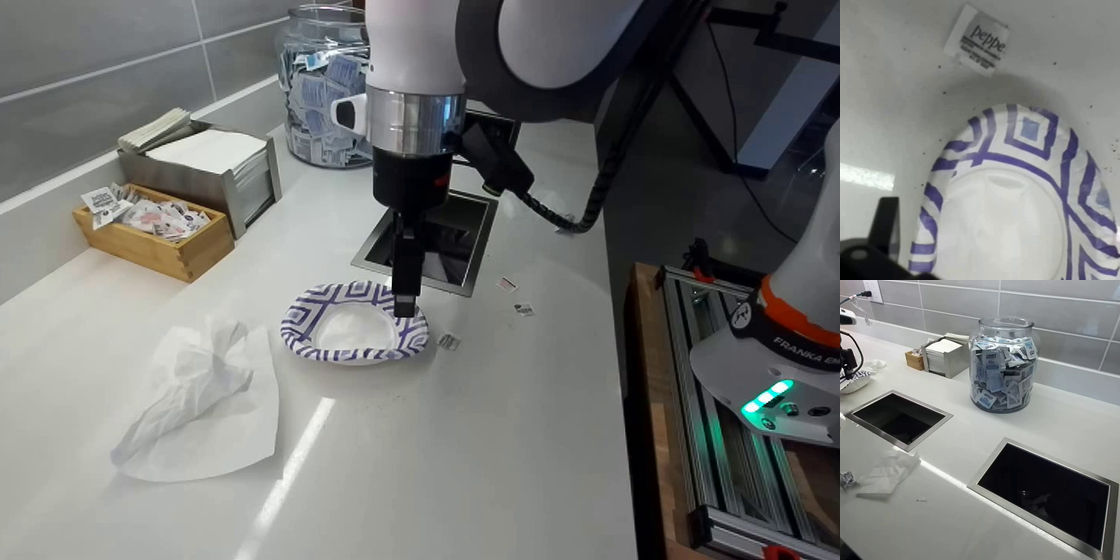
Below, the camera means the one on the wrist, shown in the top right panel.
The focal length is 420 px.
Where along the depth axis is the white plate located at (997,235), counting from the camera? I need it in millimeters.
approximately 254 millimeters

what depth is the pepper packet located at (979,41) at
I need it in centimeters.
approximately 22.1 centimeters

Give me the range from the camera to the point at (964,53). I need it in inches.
approximately 8.7 inches

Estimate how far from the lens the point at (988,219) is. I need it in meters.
approximately 0.250 meters

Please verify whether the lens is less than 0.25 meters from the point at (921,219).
yes

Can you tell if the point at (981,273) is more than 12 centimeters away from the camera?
yes

